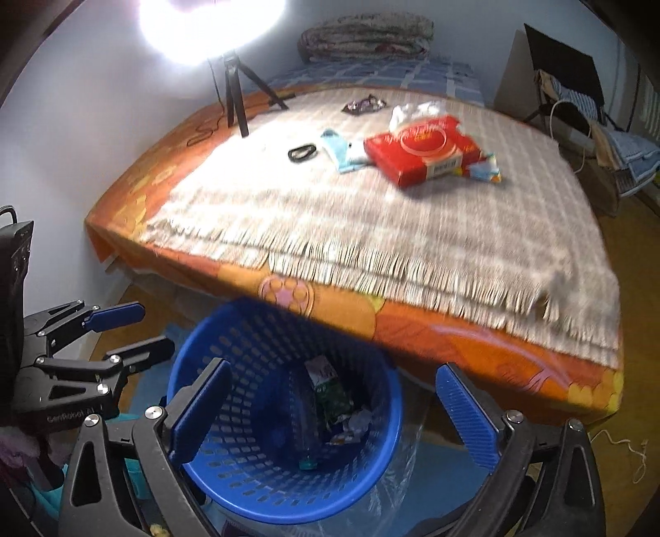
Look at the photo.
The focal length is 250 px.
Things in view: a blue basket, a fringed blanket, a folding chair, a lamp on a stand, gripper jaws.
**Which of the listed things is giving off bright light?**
Lamp

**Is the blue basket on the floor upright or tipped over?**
The blue basket is upright.

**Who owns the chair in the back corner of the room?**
The photo can't tell us who owns the chair.

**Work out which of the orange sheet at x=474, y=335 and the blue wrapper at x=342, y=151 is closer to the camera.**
Closer: the orange sheet

